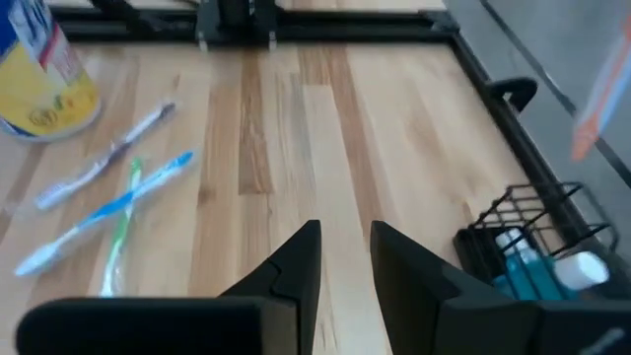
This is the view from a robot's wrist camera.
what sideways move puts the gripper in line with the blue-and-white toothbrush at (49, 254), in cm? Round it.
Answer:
Left by 25 cm.
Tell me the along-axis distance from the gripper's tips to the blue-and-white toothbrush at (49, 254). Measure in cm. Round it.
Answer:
14 cm.
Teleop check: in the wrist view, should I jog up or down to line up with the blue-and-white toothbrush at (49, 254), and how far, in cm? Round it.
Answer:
Down by 11 cm.
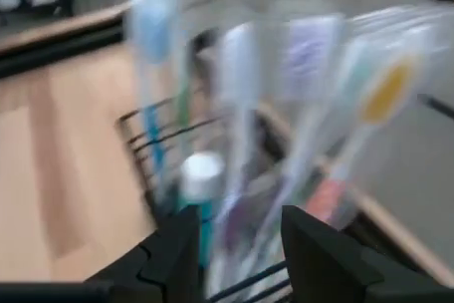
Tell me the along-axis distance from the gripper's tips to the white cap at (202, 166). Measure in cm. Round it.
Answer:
8 cm.
